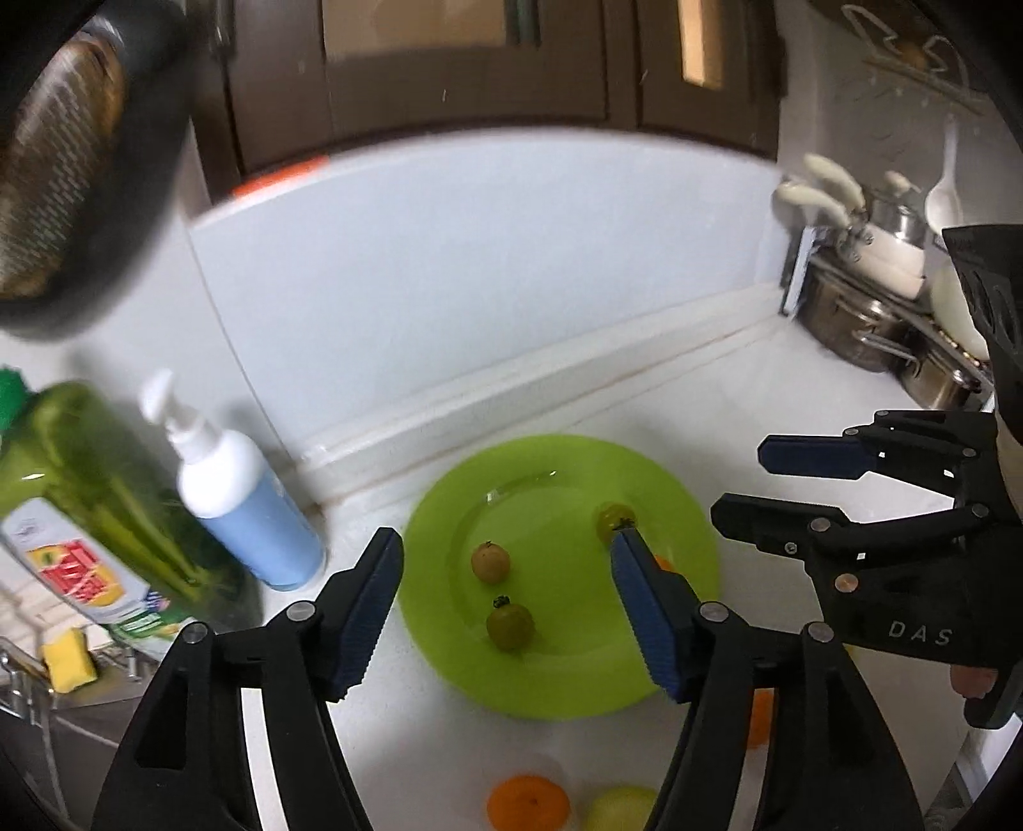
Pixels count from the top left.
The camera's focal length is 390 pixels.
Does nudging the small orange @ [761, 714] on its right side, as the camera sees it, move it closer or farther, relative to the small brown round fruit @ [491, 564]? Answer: Closer.
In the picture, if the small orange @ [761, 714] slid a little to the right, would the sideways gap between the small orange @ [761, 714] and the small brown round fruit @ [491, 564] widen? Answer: Yes.
